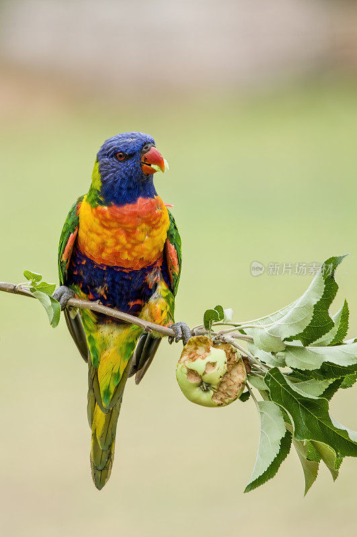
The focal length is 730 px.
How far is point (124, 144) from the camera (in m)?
0.58
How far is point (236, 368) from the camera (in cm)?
47.7
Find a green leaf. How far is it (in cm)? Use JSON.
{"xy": [301, 313], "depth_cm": 46.1}
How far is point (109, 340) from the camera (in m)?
0.66
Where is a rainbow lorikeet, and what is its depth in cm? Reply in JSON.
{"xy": [118, 277], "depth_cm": 62.8}
